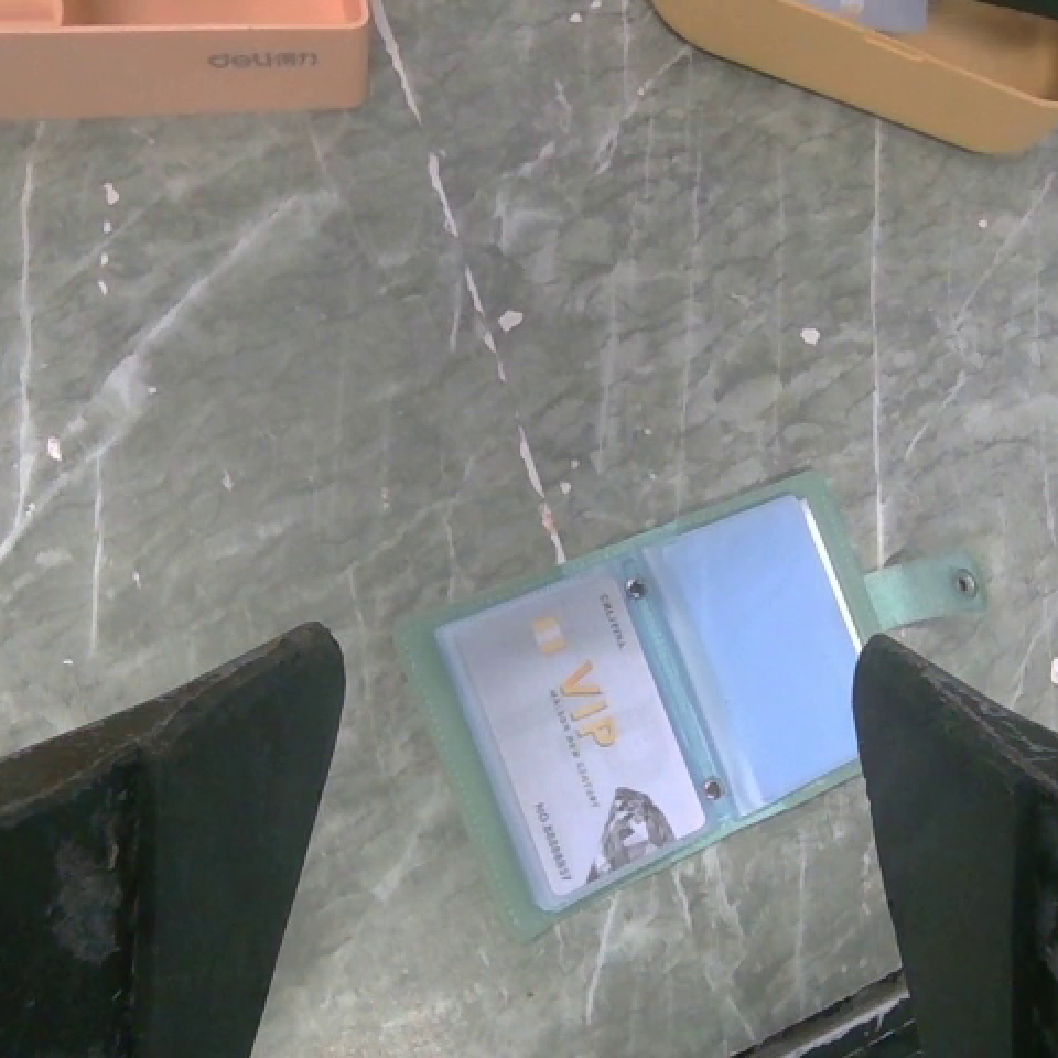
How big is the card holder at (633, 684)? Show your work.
Physical size ≈ 15.9 cm
Edges: (451, 784), (875, 614)
Size in the image = √((875 − 451)² + (784 − 614)²) = 457 px
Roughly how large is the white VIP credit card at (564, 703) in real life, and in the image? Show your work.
Physical size ≈ 8.9 cm
Edges: (524, 597), (626, 865)
Size in the image = √((626 − 524)² + (865 − 597)²) = 287 px
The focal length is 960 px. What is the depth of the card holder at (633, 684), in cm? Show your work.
Distance from the camera = focal length × physical size ÷ size in the image = 960 × 15.9 ÷ 457 = 33.4 cm
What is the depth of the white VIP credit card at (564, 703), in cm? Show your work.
Distance from the camera = focal length × physical size ÷ size in the image = 960 × 8.9 ÷ 287 = 29.8 cm
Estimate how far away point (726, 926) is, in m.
0.314
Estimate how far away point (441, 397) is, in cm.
31.5
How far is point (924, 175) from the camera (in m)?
0.383
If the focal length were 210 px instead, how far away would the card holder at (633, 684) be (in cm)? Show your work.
Distance from the camera = focal length × physical size ÷ size in the image = 210 × 15.9 ÷ 457 = 7.3 cm
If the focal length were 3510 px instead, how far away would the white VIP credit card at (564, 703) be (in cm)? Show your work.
Distance from the camera = focal length × physical size ÷ size in the image = 3510 × 8.9 ÷ 287 = 108.8 cm
